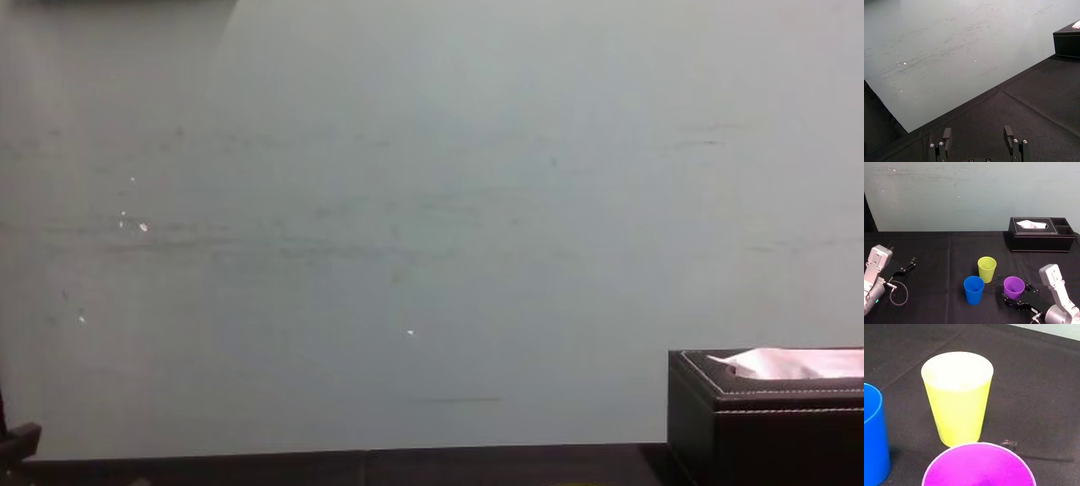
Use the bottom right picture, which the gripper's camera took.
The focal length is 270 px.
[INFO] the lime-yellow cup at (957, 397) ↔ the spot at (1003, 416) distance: 0.11 meters
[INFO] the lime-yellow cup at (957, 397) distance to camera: 0.22 meters
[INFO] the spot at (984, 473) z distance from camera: 0.18 meters
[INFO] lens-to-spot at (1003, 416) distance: 0.32 meters
